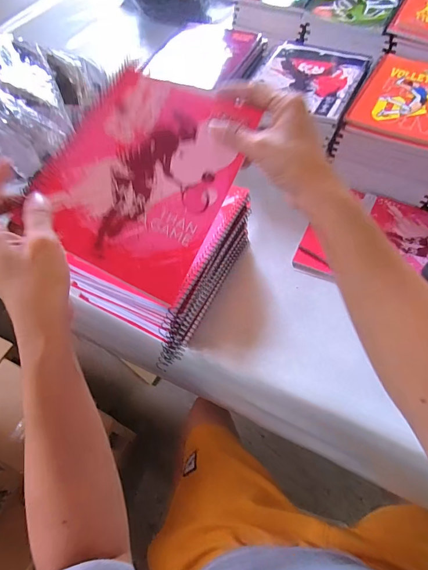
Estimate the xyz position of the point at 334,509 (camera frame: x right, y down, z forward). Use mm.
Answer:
(354, 660, 1014)

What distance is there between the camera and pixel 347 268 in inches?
11.20

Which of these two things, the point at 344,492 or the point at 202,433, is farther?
the point at 344,492

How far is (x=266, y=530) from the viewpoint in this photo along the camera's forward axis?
0.443m

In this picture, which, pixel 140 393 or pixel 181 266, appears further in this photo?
pixel 140 393

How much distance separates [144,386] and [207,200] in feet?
2.707

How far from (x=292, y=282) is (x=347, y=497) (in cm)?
88.5

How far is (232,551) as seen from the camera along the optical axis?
1.417 feet

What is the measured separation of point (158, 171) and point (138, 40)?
0.804 meters

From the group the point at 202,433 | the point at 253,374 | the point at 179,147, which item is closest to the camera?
the point at 179,147

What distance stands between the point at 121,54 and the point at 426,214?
0.818 m

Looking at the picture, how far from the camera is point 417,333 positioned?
26.3 centimetres

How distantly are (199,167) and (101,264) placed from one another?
13.0cm

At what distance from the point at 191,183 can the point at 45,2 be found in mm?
994

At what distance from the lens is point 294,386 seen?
40.2 cm

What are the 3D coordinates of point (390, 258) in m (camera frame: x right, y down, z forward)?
(0.136, -0.021, 0.268)

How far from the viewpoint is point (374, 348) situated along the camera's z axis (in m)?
0.284

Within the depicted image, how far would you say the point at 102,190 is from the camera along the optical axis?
0.970 ft

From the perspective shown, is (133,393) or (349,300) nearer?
(349,300)

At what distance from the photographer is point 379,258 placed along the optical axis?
270 millimetres

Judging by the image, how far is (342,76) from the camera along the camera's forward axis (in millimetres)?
529

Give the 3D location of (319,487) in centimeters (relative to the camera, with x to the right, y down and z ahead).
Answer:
(31.3, 60.2, 102.5)

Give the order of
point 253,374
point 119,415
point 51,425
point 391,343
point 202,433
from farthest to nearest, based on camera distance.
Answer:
point 119,415 > point 202,433 > point 253,374 > point 391,343 > point 51,425
